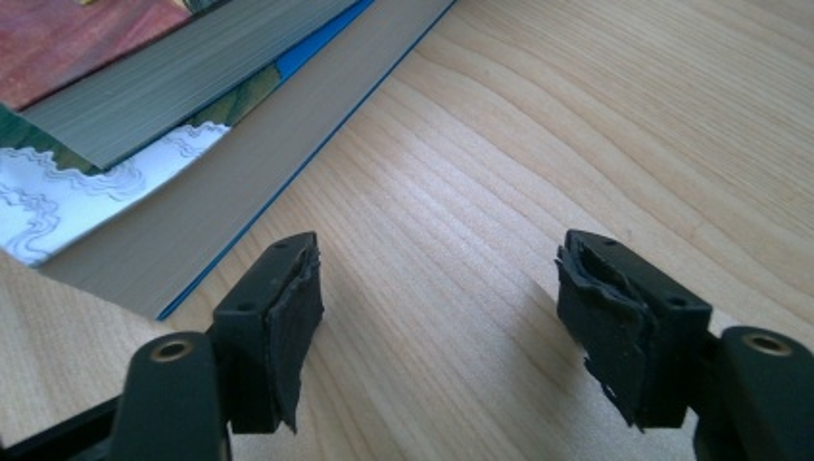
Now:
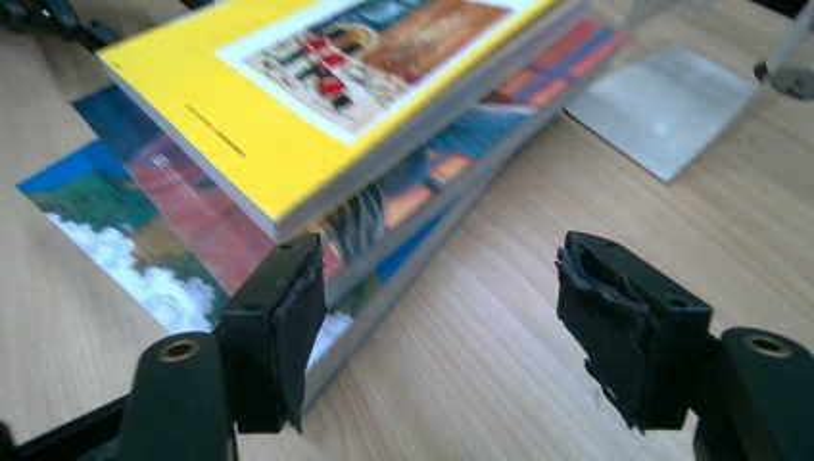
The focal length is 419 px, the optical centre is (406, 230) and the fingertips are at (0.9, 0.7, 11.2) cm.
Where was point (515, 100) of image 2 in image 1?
out of view
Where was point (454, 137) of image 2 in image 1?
out of view
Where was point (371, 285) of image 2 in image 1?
[261, 81]
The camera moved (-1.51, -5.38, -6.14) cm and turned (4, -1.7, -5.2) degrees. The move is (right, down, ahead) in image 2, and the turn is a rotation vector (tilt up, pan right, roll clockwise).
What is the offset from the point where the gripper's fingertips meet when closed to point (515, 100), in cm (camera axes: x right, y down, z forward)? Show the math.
Same point in image 1: out of view, so can't triangulate
Depth by eye ≈ 20.0 cm
Right of the camera = (x - centre x) · depth / focal length = (515 - 406) · 20.0 / 419 = 5.2 cm
Down from the camera = (y - centre y) · depth / focal length = (100 - 230) · 20.0 / 419 = -6.2 cm
Offset = (right, down, depth) - fingertips = (5.2, -6.2, 20.0) - (0.9, 0.7, 11.2) = (4.3, -6.9, 8.8) cm
If I closed now, would that point be between the fingertips? no
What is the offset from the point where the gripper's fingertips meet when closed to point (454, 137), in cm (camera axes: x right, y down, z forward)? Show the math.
Same point in image 1: out of view, so can't triangulate
Depth by eye ≈ 18.8 cm
Right of the camera = (x - centre x) · depth / focal length = (454 - 406) · 18.8 / 419 = 2.2 cm
Down from the camera = (y - centre y) · depth / focal length = (137 - 230) · 18.8 / 419 = -4.2 cm
Offset = (right, down, depth) - fingertips = (2.2, -4.2, 18.8) - (0.9, 0.7, 11.2) = (1.3, -4.9, 7.6) cm
If I closed now, would that point be between the fingertips? no
